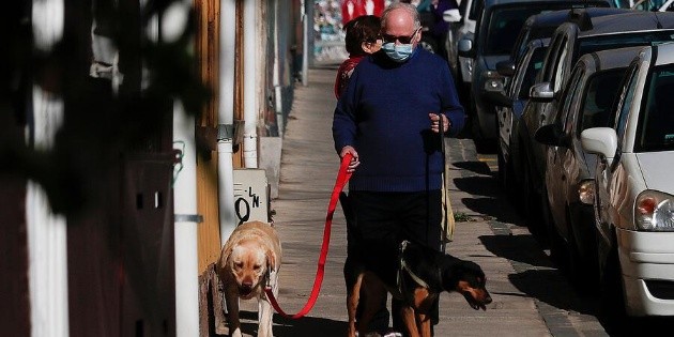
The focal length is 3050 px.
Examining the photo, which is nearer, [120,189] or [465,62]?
[120,189]

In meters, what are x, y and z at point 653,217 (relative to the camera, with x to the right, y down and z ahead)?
(1.66, 0.26, 16.06)

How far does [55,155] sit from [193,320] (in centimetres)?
934

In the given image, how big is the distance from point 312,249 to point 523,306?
16.9 feet

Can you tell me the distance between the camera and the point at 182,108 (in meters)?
3.21

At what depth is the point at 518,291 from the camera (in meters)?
20.2

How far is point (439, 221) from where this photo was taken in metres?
14.9

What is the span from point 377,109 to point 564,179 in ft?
22.8

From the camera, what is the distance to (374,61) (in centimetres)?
1454

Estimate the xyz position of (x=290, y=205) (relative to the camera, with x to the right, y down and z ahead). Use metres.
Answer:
(-0.45, 0.36, 29.20)

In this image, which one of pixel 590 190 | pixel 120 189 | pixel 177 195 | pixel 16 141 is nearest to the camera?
pixel 16 141

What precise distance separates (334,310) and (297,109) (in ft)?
95.3

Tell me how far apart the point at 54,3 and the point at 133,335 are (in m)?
7.09

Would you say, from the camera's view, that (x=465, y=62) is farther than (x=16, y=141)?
Yes

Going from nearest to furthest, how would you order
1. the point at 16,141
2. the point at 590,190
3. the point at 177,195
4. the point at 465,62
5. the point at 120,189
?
the point at 16,141 → the point at 120,189 → the point at 177,195 → the point at 590,190 → the point at 465,62

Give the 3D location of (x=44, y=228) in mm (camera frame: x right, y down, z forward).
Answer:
(-510, 104, 5320)

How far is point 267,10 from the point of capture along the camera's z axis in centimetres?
348

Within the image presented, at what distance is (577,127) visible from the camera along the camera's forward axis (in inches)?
846

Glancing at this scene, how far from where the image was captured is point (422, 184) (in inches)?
573

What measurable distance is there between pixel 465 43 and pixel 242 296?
76.8ft

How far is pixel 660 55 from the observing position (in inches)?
728

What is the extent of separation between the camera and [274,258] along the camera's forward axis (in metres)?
15.6

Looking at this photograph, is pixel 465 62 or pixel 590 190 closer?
pixel 590 190
